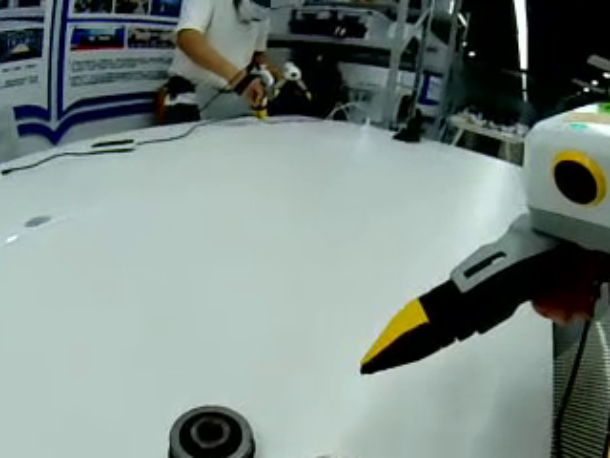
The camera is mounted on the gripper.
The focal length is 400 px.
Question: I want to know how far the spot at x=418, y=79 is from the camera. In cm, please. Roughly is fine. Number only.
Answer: 286

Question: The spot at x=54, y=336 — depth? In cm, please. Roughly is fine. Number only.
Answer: 25

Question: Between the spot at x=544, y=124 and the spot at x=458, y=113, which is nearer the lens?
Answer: spot at x=544, y=124

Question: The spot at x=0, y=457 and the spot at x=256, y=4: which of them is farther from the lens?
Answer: spot at x=256, y=4

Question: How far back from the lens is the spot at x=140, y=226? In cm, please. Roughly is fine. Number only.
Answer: 45

